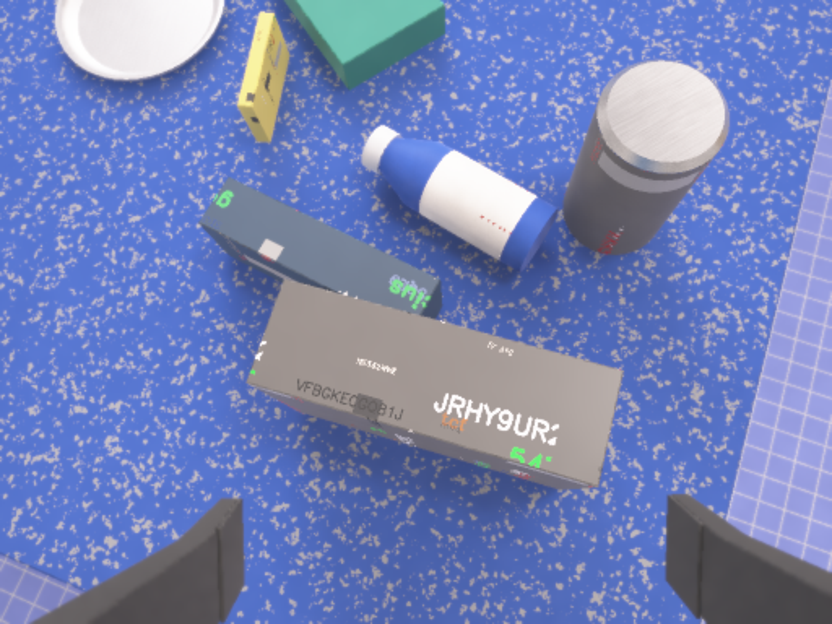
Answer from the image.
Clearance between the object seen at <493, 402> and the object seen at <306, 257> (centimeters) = 0.3
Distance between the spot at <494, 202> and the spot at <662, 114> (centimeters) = 11.0
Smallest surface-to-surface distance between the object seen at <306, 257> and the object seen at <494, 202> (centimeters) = 4.1
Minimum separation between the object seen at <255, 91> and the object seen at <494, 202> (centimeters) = 7.7
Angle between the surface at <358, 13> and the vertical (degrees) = 90
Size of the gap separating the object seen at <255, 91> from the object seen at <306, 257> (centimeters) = 5.6
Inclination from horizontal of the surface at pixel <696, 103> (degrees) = 0
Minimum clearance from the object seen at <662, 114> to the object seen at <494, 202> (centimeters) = 0.8
